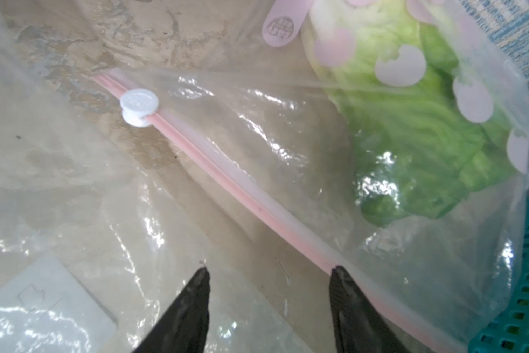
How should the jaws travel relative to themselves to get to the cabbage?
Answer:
Right: 0.092 metres, then up: 0.022 metres, then forward: 0.062 metres.
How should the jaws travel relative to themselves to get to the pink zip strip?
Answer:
Left: 0.103 metres, then up: 0.058 metres, then forward: 0.091 metres.
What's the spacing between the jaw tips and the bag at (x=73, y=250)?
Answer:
0.110 metres.
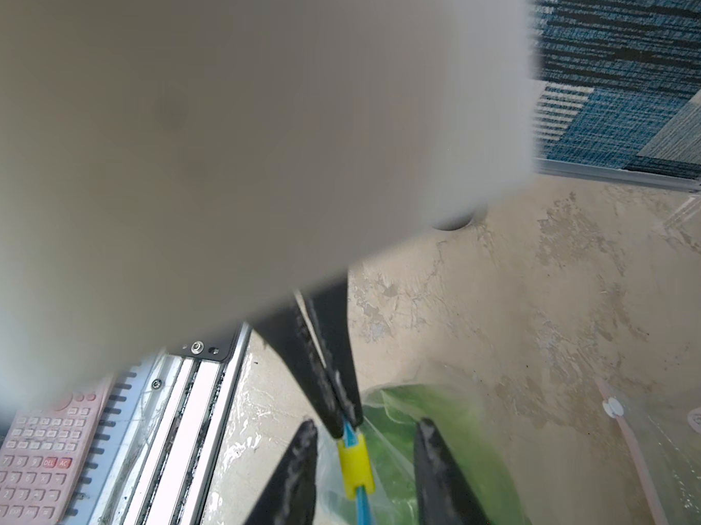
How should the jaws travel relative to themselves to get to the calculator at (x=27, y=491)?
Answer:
Left: 0.307 metres, then down: 0.257 metres, then forward: 0.114 metres.
